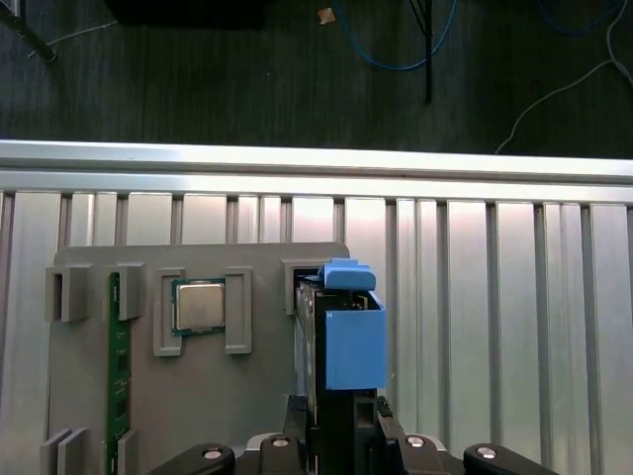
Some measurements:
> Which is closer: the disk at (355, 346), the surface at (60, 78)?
the disk at (355, 346)
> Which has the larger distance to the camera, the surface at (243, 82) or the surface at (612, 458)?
the surface at (243, 82)
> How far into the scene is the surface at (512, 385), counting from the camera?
about 11.5in
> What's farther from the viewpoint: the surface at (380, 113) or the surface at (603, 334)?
the surface at (380, 113)
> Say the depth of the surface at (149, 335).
about 10.5in
